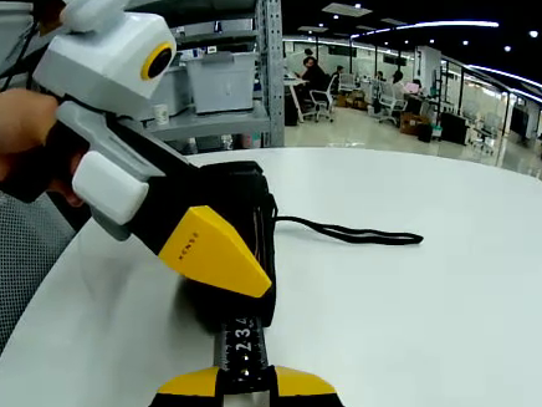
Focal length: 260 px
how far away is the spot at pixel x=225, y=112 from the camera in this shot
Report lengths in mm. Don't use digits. one thousand seventy-four millimetres
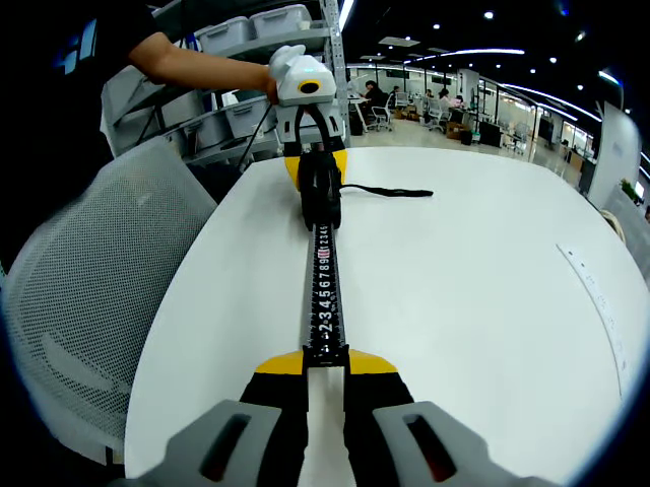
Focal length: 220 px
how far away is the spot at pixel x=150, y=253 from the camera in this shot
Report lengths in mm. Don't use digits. two hundred forty millimetres
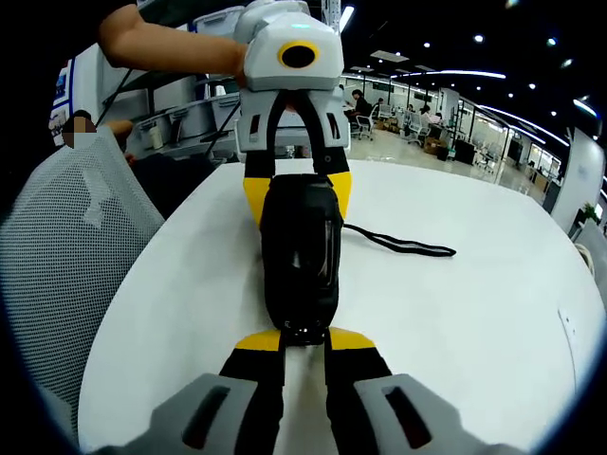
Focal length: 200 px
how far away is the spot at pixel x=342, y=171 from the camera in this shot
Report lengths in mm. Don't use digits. one hundred fifty-five millimetres
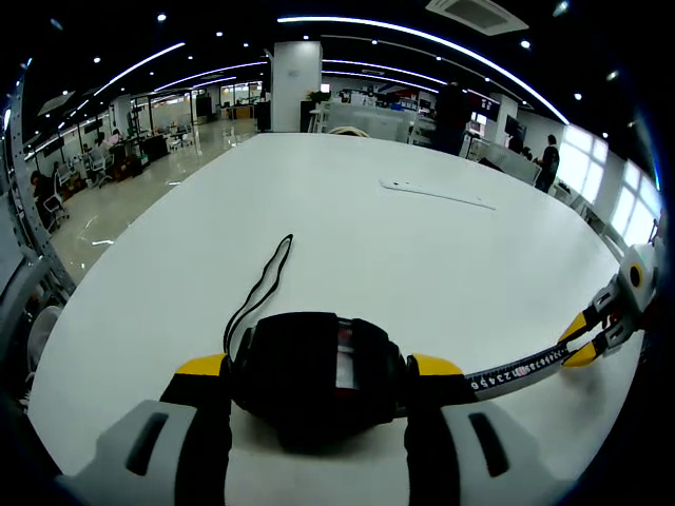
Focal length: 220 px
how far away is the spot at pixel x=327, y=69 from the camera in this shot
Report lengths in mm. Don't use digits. four thousand three hundred fifty-eight millimetres
